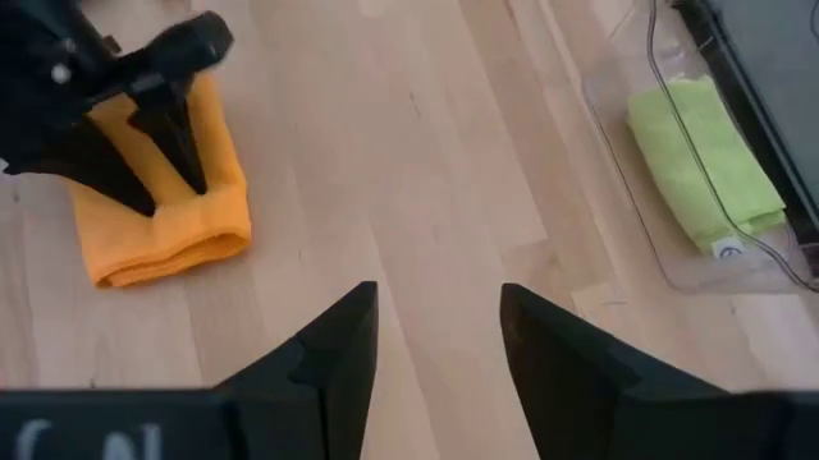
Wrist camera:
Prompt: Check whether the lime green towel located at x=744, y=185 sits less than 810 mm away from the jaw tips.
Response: yes

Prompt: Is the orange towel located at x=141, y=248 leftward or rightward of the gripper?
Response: left

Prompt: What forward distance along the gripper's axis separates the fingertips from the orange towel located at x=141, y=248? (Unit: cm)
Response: approx. 15.4 cm

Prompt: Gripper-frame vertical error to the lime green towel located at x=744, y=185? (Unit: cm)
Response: 2.4 cm down

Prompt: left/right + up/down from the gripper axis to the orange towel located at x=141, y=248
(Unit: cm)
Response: 18.8 cm left and 5.0 cm down

